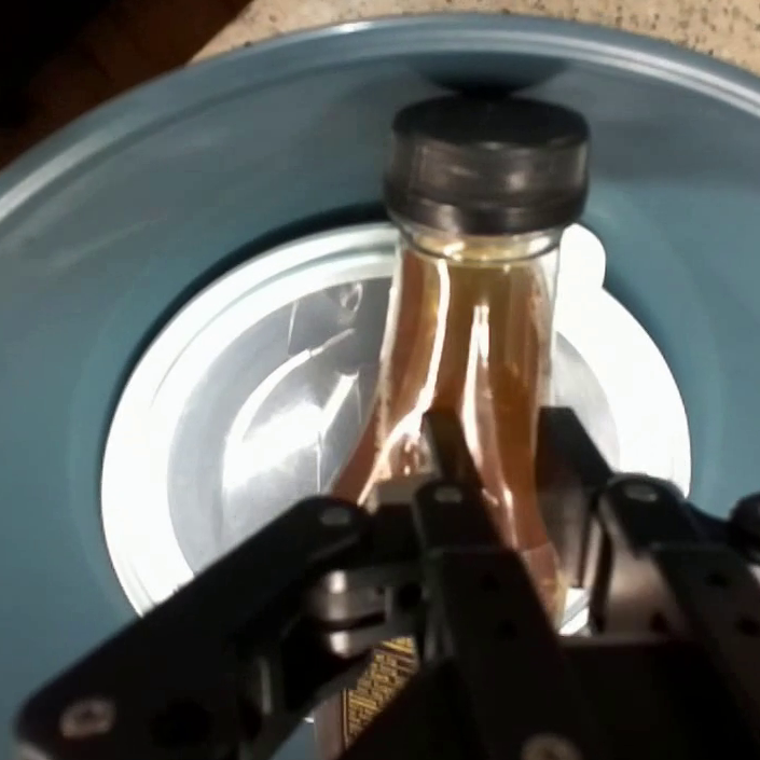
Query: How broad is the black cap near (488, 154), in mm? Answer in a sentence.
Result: The true width of the black cap near (488, 154) is 28 mm.
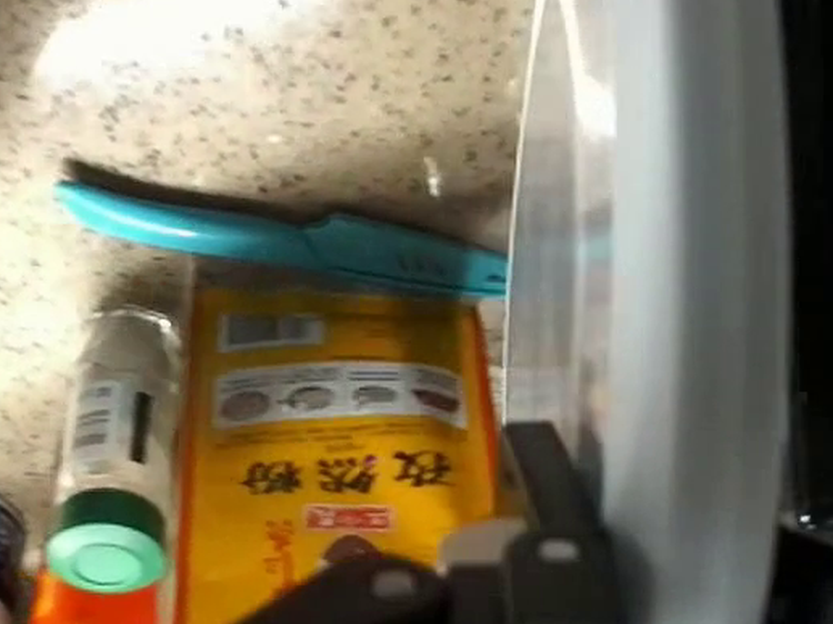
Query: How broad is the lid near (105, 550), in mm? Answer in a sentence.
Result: The true width of the lid near (105, 550) is 40 mm.
